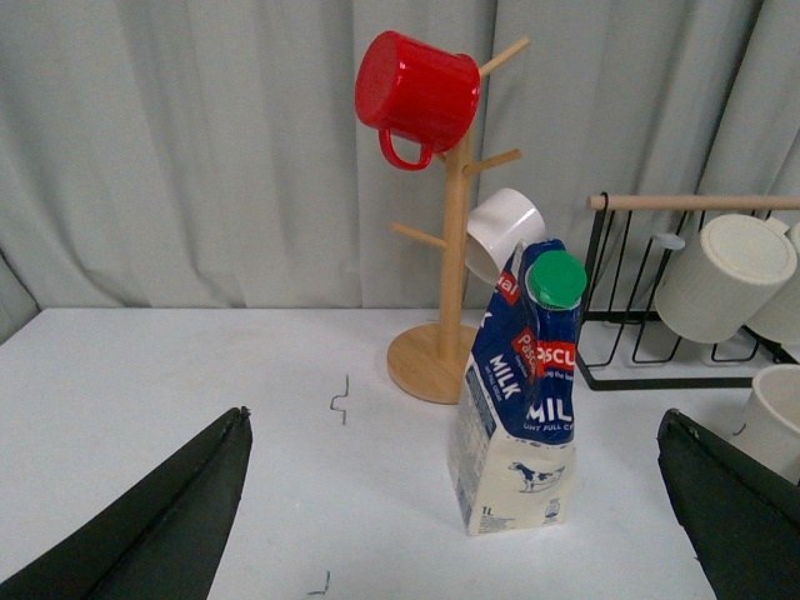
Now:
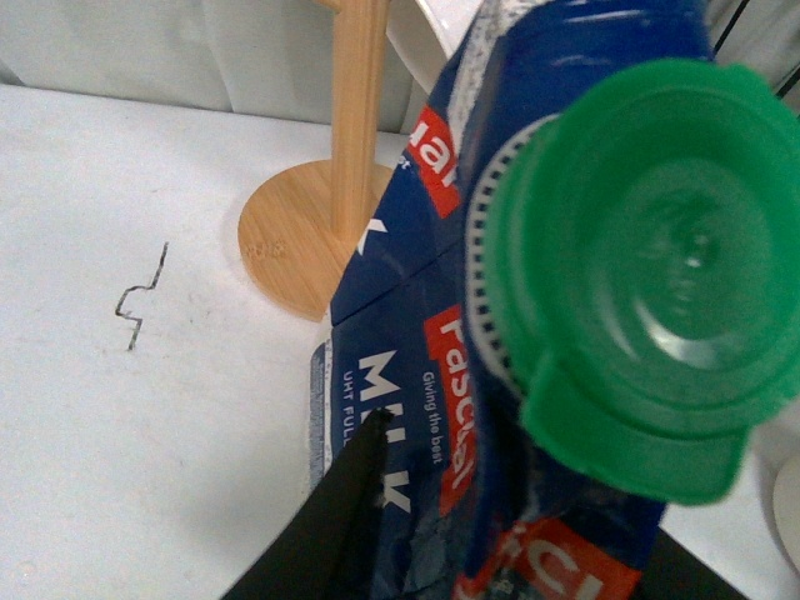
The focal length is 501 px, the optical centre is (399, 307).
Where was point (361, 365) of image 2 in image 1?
[491, 362]
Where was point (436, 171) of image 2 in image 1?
[508, 290]
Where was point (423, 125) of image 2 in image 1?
[502, 277]
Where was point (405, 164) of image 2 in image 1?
[496, 291]
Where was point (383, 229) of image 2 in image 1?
[491, 315]
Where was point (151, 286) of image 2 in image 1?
[345, 395]
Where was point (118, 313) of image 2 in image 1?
[332, 408]
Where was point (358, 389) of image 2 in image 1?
[492, 368]
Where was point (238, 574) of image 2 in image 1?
[430, 515]
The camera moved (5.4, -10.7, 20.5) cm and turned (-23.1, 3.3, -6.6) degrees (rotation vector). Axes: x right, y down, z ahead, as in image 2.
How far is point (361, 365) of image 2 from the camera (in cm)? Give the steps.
Match in image 1: (491, 362)
Lens distortion: small
Without the rotation = (491, 362) rotated by (23.1, -3.3, 6.6) degrees = (469, 165)
Parallax in y = 165 - 365 = -200 px
Pixels from centre = 165 - 307 = -142 px
Depth = (focal length · move down - pixels from centre · move ahead) / parallax = (501 · (-10.7) - (-142) · 20.5) / (-200) = (-5360.7 - (-2911)) / (-200) = -2449.7 / (-200) = 12.2 cm
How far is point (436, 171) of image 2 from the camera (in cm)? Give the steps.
Match in image 1: (508, 290)
Lens distortion: small
Without the rotation = (508, 290) rotated by (23.1, -3.3, 6.6) degrees = (501, 88)
Parallax in y = 88 - 171 = -83 px
Pixels from centre = 88 - 307 = -219 px
Depth = (focal length · move down - pixels from centre · move ahead) / parallax = (501 · (-10.7) - (-219) · 20.5) / (-83) = (-5360.7 - (-4489.5)) / (-83) = -871.2 / (-83) = 10.5 cm
